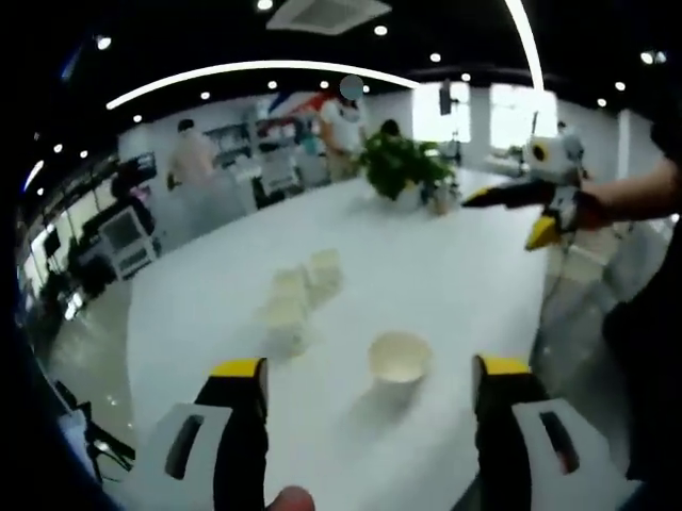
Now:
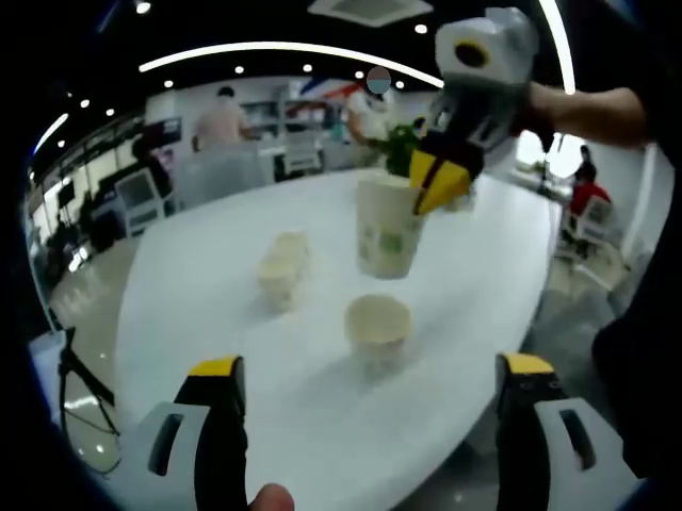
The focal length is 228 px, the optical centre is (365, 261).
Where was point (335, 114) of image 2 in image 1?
[305, 127]
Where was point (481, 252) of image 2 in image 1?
[476, 255]
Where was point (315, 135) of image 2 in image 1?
[289, 152]
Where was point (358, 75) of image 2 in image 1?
[323, 85]
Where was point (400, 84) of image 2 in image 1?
[366, 88]
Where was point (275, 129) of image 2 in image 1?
[248, 151]
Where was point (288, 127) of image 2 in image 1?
[261, 147]
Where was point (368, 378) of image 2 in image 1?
[394, 405]
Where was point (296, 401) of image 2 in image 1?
[331, 440]
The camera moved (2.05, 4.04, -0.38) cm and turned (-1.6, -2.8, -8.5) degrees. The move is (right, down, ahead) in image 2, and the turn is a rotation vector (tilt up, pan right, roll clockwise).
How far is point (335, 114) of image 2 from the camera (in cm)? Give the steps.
Match in image 1: (305, 127)
Lens distortion: too large to triangulate
Depth by eye ≈ 468.8 cm
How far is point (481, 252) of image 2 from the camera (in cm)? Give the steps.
Match in image 1: (476, 255)
Lens distortion: too large to triangulate
Depth by eye ≈ 57.1 cm
